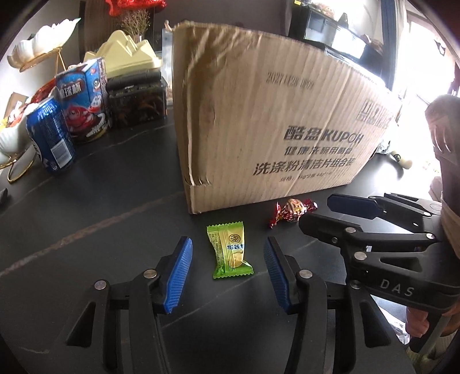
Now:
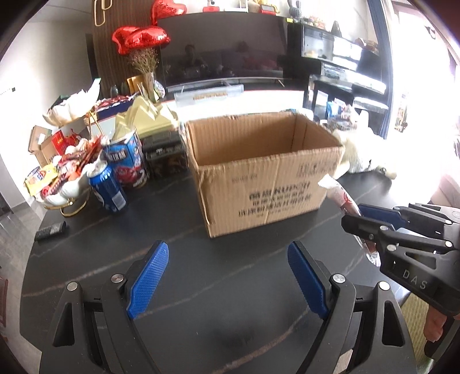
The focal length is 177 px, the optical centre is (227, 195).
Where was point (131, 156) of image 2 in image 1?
[88, 91]
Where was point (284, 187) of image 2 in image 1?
[337, 132]
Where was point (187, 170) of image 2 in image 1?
[163, 118]
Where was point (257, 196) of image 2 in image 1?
[298, 136]
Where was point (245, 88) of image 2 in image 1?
hidden
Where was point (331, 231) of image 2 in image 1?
hidden
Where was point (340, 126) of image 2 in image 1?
hidden
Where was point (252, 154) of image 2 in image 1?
hidden
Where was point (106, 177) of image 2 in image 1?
[46, 114]
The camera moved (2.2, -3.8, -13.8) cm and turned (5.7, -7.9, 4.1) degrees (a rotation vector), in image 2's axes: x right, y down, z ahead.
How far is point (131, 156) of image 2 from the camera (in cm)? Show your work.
In image 1: (88, 91)
Lens distortion: too large to triangulate
Depth by eye ≈ 35.2 cm
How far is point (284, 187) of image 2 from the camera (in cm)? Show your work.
In image 1: (337, 132)
Lens distortion: too large to triangulate
Depth by eye ≈ 25.1 cm
